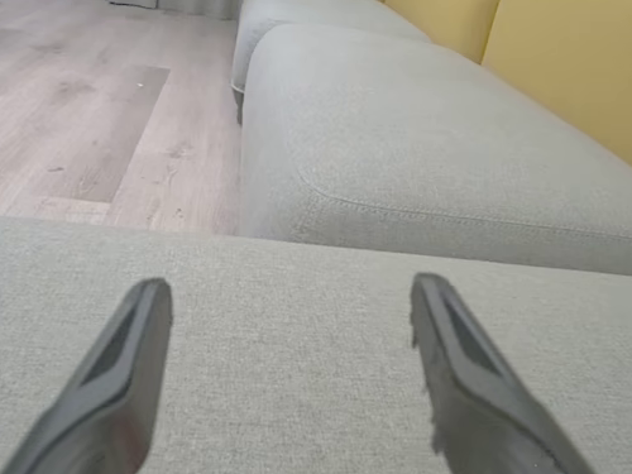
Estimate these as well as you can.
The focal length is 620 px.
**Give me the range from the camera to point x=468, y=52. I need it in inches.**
Somewhere near 69.4 in.

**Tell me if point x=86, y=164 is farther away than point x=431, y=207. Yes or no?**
yes

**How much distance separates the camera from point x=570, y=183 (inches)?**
It's about 30.4 in away.

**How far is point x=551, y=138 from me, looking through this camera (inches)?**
About 36.7 in from the camera.

